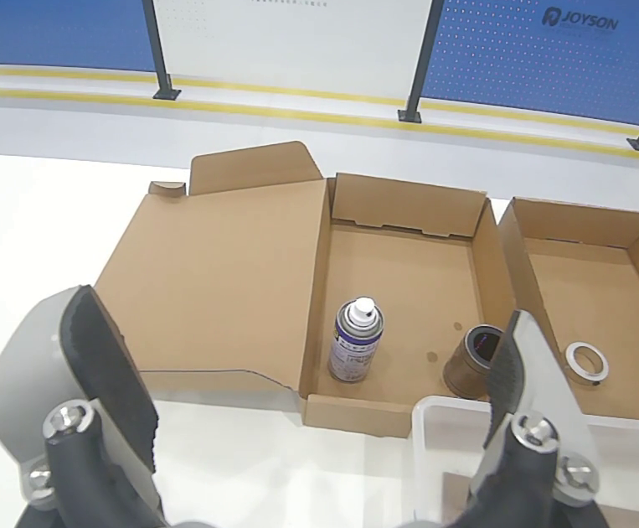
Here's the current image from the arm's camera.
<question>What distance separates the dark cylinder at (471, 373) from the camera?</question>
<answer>38.8 cm</answer>
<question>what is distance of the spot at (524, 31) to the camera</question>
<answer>213.9 cm</answer>
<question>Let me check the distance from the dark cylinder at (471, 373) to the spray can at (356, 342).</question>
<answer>12.5 cm</answer>
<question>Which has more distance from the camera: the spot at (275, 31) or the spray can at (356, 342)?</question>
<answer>The spot at (275, 31)</answer>
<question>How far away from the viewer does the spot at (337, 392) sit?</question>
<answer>41.1 cm</answer>
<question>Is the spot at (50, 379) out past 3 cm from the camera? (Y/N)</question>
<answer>Y</answer>
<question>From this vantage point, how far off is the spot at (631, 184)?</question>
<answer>218.1 cm</answer>
